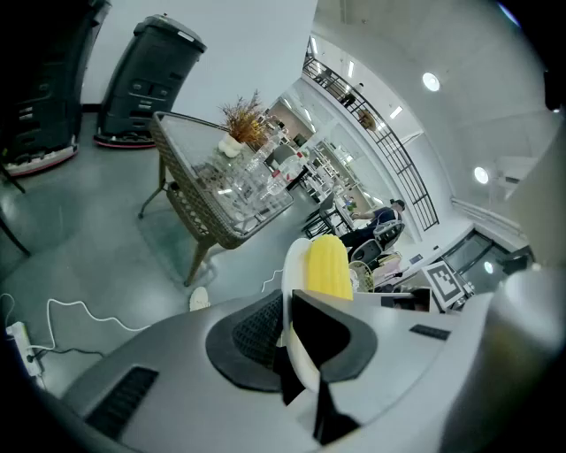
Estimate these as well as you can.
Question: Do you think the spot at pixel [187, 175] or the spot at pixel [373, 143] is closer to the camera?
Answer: Of the spot at pixel [373, 143] and the spot at pixel [187, 175], the one nearer the lens is the spot at pixel [187, 175].

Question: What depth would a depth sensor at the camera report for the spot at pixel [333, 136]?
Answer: The z-distance from the camera to the spot at pixel [333, 136] is 386.3 cm.

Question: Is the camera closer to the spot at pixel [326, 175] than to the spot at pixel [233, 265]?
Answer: No

